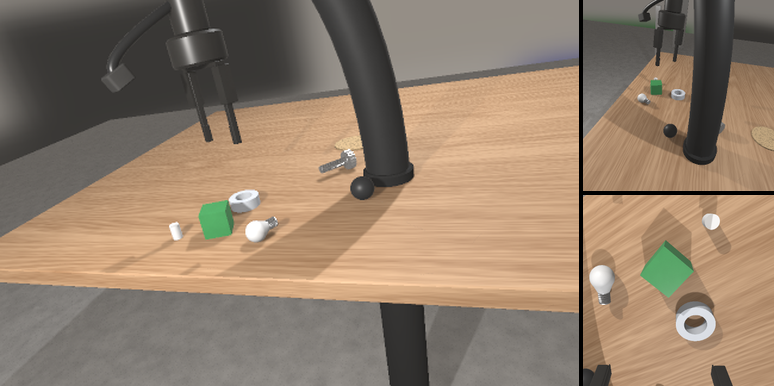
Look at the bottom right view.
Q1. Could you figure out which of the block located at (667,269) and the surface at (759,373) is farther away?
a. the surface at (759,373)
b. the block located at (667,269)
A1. a.

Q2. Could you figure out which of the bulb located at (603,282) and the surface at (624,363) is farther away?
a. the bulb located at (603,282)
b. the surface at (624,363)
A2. b.

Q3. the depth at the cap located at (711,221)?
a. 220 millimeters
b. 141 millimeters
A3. a.

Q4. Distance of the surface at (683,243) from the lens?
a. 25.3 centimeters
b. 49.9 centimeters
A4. a.

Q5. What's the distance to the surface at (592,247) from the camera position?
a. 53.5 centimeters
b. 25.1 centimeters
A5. b.

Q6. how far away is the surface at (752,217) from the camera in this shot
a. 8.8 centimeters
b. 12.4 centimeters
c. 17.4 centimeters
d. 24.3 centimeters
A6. d.

